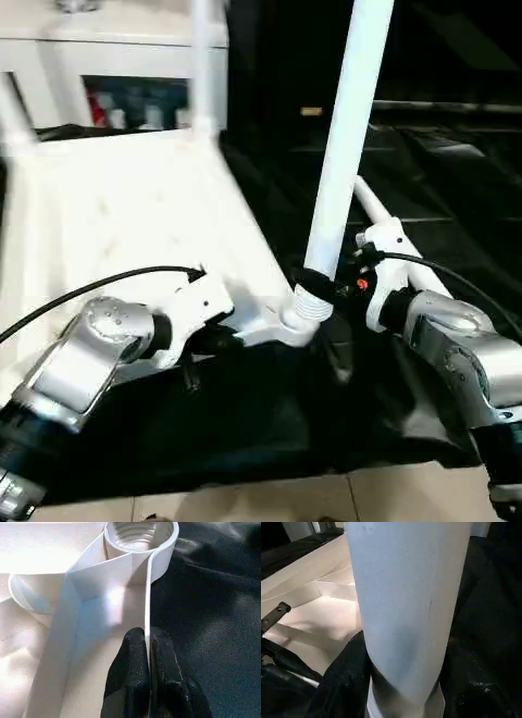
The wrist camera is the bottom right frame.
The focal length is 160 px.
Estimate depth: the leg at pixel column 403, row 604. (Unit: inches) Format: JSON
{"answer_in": 2.0}
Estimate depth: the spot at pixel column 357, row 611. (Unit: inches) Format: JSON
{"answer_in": 12.7}
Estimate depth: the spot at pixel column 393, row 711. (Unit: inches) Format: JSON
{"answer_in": 3.2}
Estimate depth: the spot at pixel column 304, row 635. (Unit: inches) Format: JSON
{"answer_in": 11.0}
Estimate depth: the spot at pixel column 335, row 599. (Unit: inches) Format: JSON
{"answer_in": 14.2}
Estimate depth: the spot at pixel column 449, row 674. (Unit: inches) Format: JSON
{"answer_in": 2.7}
